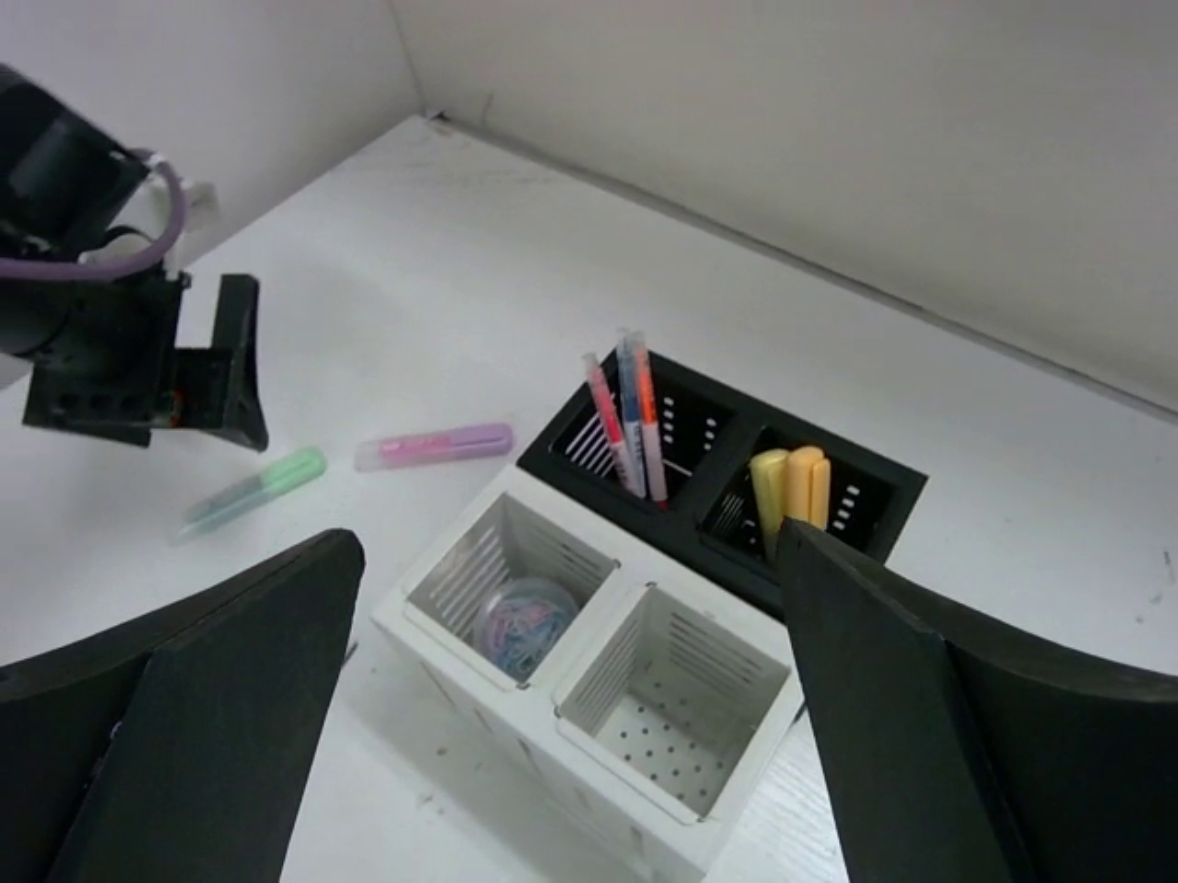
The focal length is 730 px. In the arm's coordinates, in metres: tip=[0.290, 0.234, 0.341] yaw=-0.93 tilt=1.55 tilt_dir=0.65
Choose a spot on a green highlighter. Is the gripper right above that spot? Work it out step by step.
Green highlighter: at (304, 464)
Spot straight below the gripper: (613, 782)
Offset right in the picture ≈ -0.231 m
Offset up in the picture ≈ 0.254 m
Picture right, in the arm's axes = (cos(yaw), sin(yaw)) = (cos(-0.93), sin(-0.93)) = (0.598, -0.802)
Picture up, in the arm's axes = (-sin(yaw), cos(yaw)) = (0.802, 0.598)
Move = offset right × picture right + offset up × picture up = -0.231 × (0.598, -0.802) + 0.254 × (0.802, 0.598) = (0.066, 0.337) m
New position = tip + move = (0.290, 0.234) + (0.066, 0.337) = (0.356, 0.571) m
Length of the move = √(0.066² + 0.337²) = 0.343 m
Lined up (within 0.02 m)? 0.343 ≥ 0.02, so no
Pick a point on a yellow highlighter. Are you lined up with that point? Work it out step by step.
Yellow highlighter: at (766, 468)
Spot straight below the gripper: (613, 782)
Offset right in the picture ≈ 0.084 m
Offset up in the picture ≈ 0.154 m
Picture right, in the arm's axes = (cos(yaw), sin(yaw)) = (cos(-0.93), sin(-0.93)) = (0.598, -0.802)
Picture up, in the arm's axes = (-sin(yaw), cos(yaw)) = (0.802, 0.598)
Move = offset right × picture right + offset up × picture up = 0.084 × (0.598, -0.802) + 0.154 × (0.802, 0.598) = (0.174, 0.025) m
New position = tip + move = (0.290, 0.234) + (0.174, 0.025) = (0.464, 0.259) m
Length of the move = √(0.174² + 0.025²) = 0.176 m
Lined up (within 0.02 m)? 0.176 ≥ 0.02, so no
